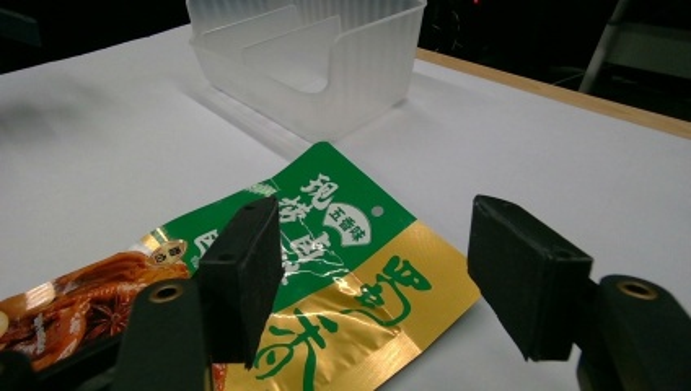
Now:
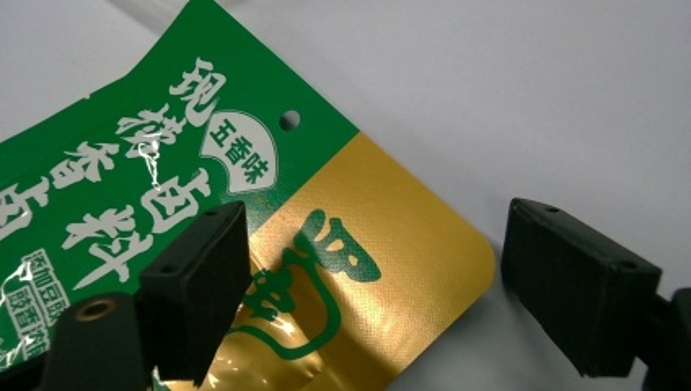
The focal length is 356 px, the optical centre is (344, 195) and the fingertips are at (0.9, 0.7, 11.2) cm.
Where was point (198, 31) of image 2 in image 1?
[319, 159]
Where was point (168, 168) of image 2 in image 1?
[303, 230]
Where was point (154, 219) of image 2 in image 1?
[298, 255]
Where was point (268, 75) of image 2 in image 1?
[363, 187]
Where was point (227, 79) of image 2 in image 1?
[338, 186]
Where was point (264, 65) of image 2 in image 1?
[361, 181]
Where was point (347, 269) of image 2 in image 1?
[413, 284]
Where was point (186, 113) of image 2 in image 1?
[312, 202]
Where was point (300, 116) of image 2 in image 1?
[383, 209]
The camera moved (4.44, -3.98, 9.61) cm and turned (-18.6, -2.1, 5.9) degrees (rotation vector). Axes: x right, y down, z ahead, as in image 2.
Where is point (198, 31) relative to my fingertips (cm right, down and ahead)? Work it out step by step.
Same point in image 1: (319, 159)
Lens distortion: small
Without the rotation = (319, 159) rotated by (18.6, 2.1, -5.9) degrees = (320, 37)
Shift in x = 320 - 198 = 122 px
Pixels from centre = 320 - 344 = -24 px
Depth = (focal length * move right - pixels from centre * move ahead) / shift = (356 * 4.44 - (-24) * 9.61) / 122 = (1580.64 - (-230.64)) / 122 = 1811.28 / 122 = 14.8 cm
Right of the camera ≈ -6.2 cm
Down from the camera ≈ -6.9 cm
From the fingertips = (right, down, depth) - fingertips = (-6.2, -6.9, 14.8) - (0.9, 0.7, 11.2) = (-7.1, -7.6, 3.6) cm
Would closing now pinch that exact spot? no
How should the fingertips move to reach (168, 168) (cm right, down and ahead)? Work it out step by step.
Same point in image 1: (303, 230)
Lens distortion: small
Without the rotation = (303, 230) rotated by (18.6, 2.1, -5.9) degrees = (313, 117)
Shift in x = 313 - 168 = 145 px
Pixels from centre = 313 - 344 = -31 px
Depth = (focal length * move right - pixels from centre * move ahead) / shift = (356 * 4.44 - (-31) * 9.61) / 145 = (1580.64 - (-297.91)) / 145 = 1878.55 / 145 = 13.0 cm
Right of the camera = (x - centre x) * depth / focal length = (168 - 344) * 13.0 / 356 = -6.4 cm
Down from the camera = (y - centre y) * depth / focal length = (168 - 195) * 13.0 / 356 = -1.0 cm
From the fingertips = (right, down, depth) - fingertips = (-6.4, -1.0, 13.0) - (0.9, 0.7, 11.2) = (-7.3, -1.7, 1.8) cm
Would closing now pinch that exact spot? no
